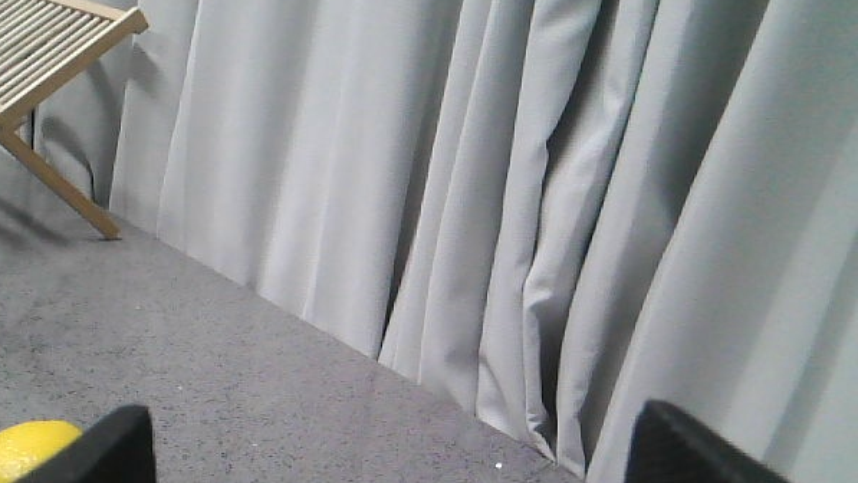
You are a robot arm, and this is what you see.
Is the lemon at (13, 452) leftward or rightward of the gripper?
left
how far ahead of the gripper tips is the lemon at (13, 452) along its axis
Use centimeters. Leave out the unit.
19.3
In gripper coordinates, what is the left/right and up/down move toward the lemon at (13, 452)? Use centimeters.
18.6 to the left and 13.6 down
